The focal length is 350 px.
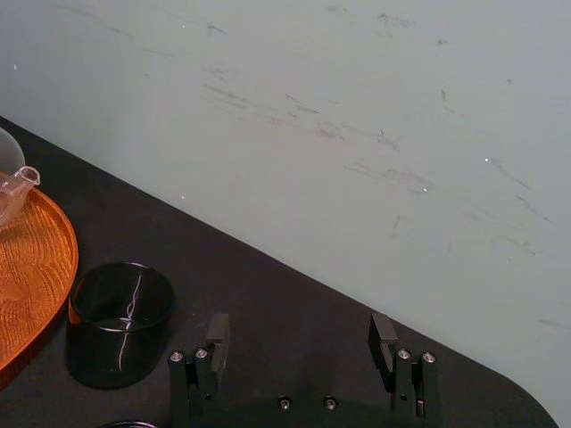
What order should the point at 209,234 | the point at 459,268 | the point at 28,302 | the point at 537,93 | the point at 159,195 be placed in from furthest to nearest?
the point at 159,195, the point at 209,234, the point at 459,268, the point at 537,93, the point at 28,302

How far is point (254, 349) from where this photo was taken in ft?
1.016

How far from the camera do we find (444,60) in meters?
0.327

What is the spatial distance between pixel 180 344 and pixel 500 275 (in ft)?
1.097

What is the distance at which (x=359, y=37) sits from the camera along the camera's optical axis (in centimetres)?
34.3

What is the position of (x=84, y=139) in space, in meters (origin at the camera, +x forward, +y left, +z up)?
(0.485, 0.282, 0.111)

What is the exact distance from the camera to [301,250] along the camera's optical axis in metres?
0.439

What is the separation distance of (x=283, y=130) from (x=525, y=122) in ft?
0.780

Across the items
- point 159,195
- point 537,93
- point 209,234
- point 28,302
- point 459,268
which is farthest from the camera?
point 159,195

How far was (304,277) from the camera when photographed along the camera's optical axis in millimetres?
431

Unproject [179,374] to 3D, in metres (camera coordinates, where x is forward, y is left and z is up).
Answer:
(0.145, 0.045, -0.064)

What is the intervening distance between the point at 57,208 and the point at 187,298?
0.526 ft

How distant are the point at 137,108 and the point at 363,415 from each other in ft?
1.449

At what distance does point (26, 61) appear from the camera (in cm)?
47.3

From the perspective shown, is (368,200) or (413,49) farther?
(368,200)

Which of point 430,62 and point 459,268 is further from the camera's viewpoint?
point 459,268

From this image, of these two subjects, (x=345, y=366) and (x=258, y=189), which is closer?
(x=345, y=366)

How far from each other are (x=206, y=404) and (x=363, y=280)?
316 millimetres

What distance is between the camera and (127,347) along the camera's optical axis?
0.220 meters

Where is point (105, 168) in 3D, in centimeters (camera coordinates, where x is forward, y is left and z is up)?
(49.1, 25.5, 7.1)

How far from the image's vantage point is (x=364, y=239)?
0.410 metres

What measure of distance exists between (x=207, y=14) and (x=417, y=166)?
0.917ft

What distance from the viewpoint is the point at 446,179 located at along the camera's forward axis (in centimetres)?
36.2
